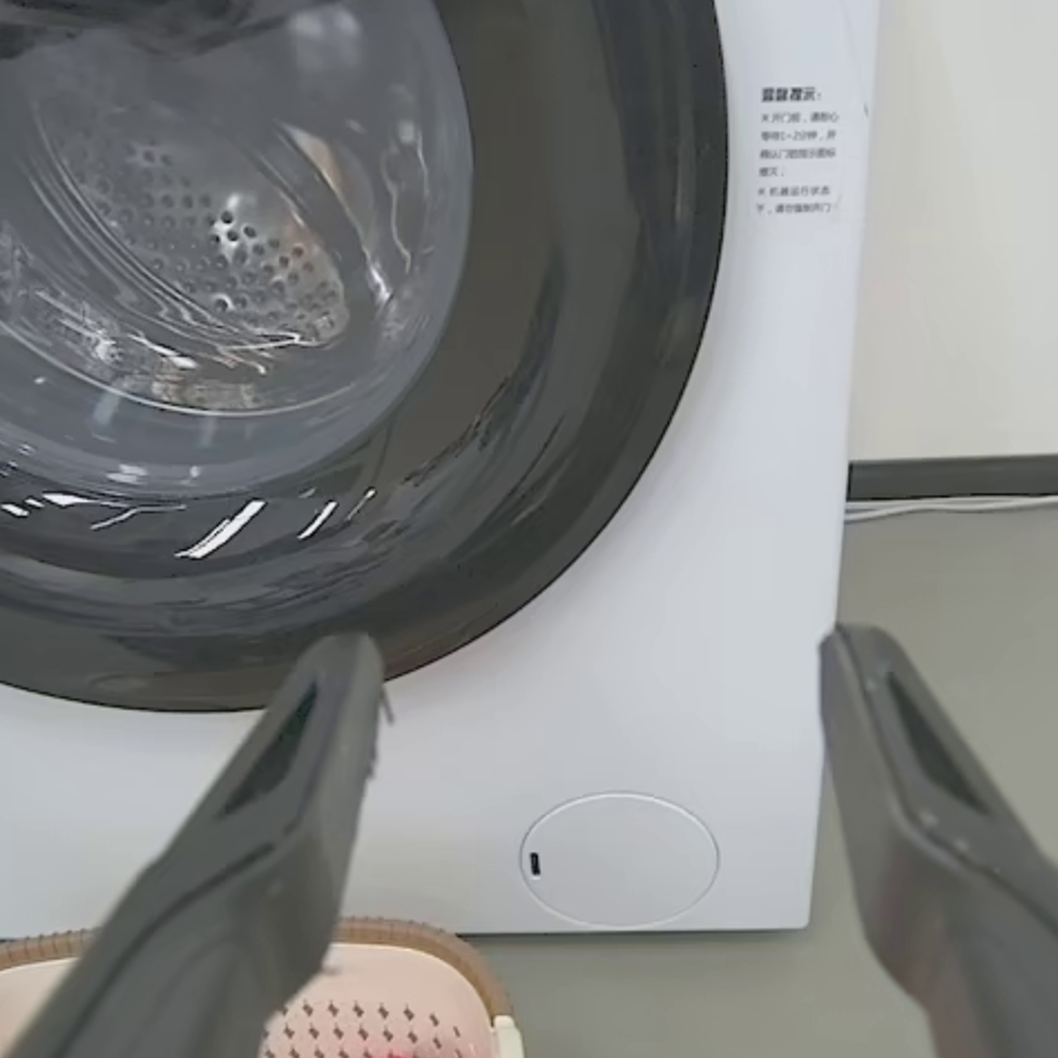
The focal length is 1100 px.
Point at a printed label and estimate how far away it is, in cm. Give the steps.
Location: (795, 155)
Edge pixels: (796, 85), (796, 213)
Size in pixels = 213 - 85 = 128 px
True size ≈ 4.7 cm
Distance from the camera = focal length * true size / size in pixels = 1100 * 4.7 / 128 = 40.4 cm
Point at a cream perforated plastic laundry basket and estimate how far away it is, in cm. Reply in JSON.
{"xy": [409, 1003], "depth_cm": 54.5}
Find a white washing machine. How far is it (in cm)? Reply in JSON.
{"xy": [150, 77], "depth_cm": 46.7}
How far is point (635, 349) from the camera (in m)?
0.46
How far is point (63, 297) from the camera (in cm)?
51.5
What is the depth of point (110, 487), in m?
0.52
